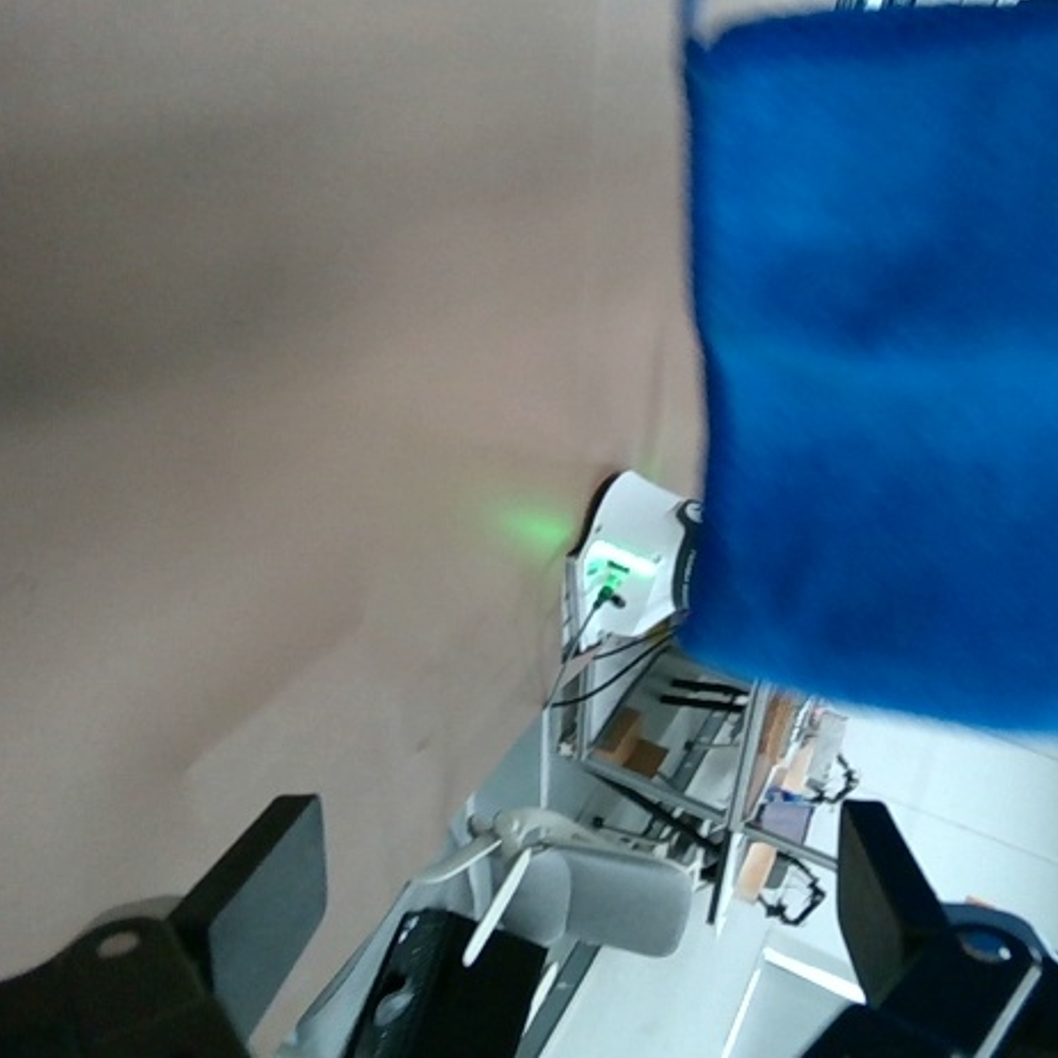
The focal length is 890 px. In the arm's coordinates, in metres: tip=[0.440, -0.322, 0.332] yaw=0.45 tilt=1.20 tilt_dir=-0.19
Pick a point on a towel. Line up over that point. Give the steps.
Towel: pixel (1020, 349)
Spot straight below the gripper: left of the picture
Offset right in the picture ≈ 0.114 m
Offset up in the picture ≈ 0.059 m
Picture right, in the arm's axes = (cos(yaw), sin(yaw)) = (cos(0.45), sin(0.45)) = (0.900, 0.435)
Picture up, in the arm's axes = (-sin(yaw), cos(yaw)) = (-0.435, 0.900)
Move = offset right · picture right + offset up · picture up = 0.114 · (0.900, 0.435) + 0.059 · (-0.435, 0.900) = (0.077, 0.103) m
New position = tip + move = (0.440, -0.322) + (0.077, 0.103) = (0.517, -0.219) m
Length of the move = √(0.077² + 0.103²) = 0.129 m
Already lined up (within 0.02 m)? 0.129 ≥ 0.02, so no
